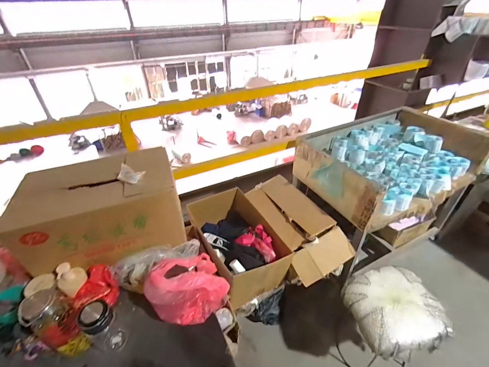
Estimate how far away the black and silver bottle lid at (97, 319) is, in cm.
60.3
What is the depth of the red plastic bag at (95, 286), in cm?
76.6
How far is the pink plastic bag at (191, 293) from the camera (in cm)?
75.7
